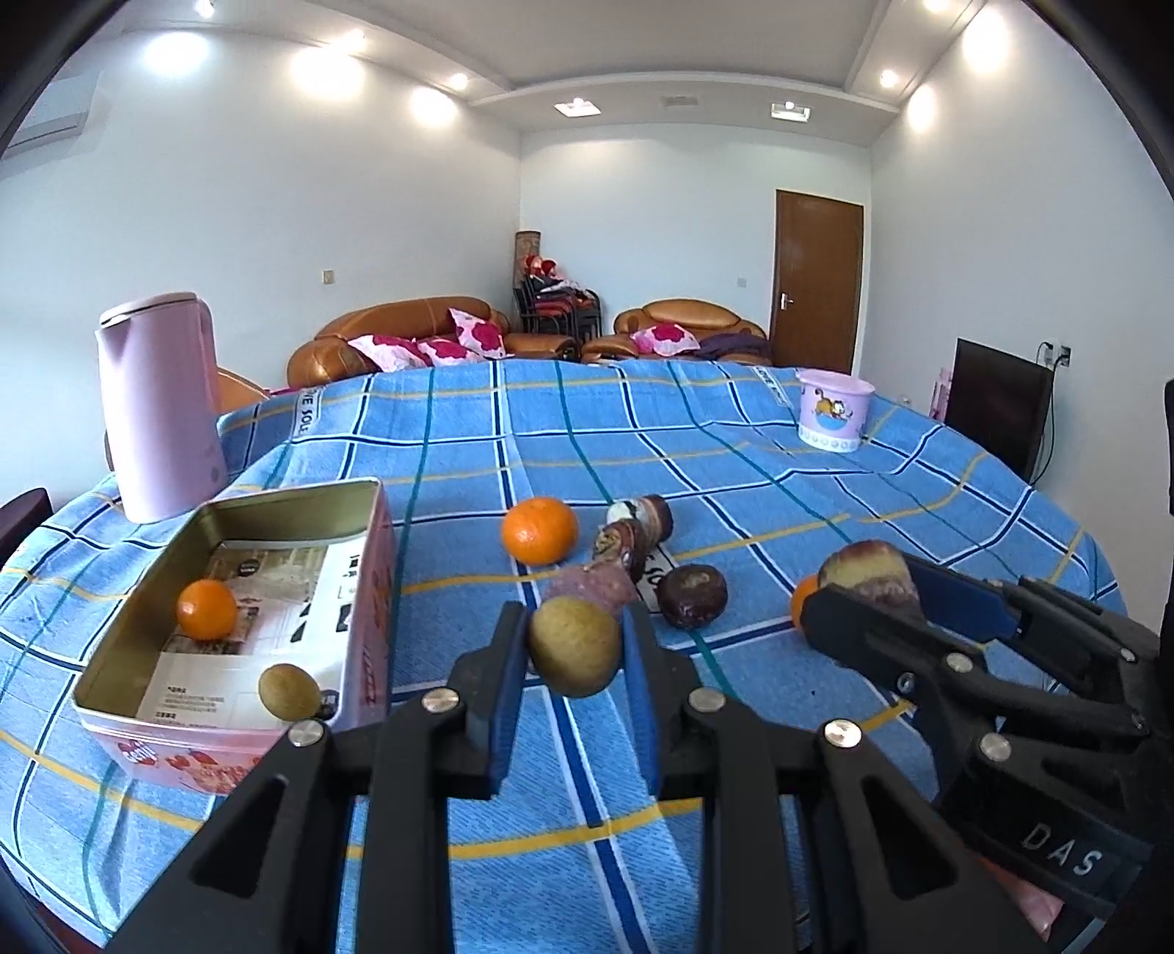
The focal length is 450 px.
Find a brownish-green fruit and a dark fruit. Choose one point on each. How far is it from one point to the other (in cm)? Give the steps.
Brownish-green fruit: pixel (577, 650), depth ≈ 10.4 cm
Dark fruit: pixel (690, 594), depth ≈ 21.9 cm
Difference in the image plane ≈ 6.0 cm
Depth difference = 21.9 - 10.4 = 11.5 cm
Distance = sqrt(difference in the image plane^2 + depth difference^2) = sqrt(6.0^2 + 11.5^2) = 13.0 cm
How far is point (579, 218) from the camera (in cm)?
386.2
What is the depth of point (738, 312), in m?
3.788
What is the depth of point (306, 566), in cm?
25.8
